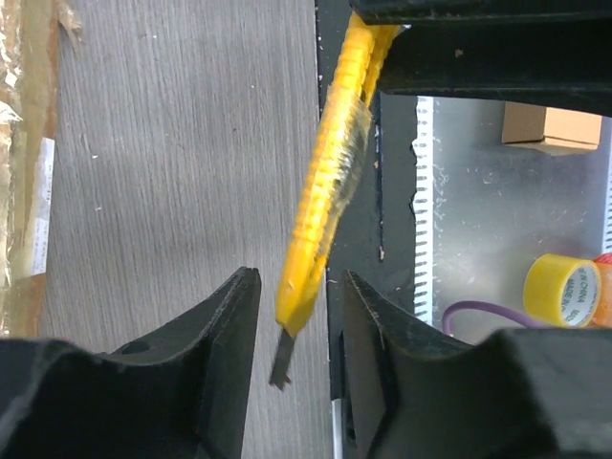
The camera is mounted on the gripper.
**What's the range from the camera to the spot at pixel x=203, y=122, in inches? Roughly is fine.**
11 in.

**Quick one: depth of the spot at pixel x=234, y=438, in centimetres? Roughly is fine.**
11 cm.

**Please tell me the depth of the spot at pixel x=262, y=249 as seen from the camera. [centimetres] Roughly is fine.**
31 cm.

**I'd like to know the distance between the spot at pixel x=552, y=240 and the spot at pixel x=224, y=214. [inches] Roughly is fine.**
17 in.

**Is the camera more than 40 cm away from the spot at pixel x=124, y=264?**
No.

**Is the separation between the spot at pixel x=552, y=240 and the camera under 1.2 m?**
Yes.

